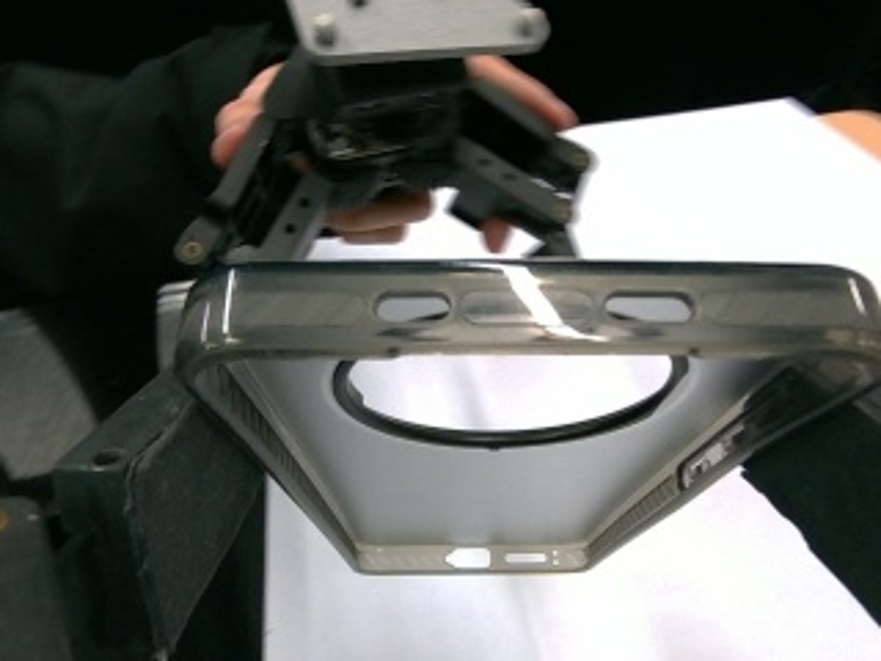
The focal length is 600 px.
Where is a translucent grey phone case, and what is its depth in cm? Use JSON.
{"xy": [386, 318], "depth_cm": 6.0}
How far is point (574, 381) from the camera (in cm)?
33.9
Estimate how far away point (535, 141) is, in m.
0.210
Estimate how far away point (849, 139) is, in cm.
56.0
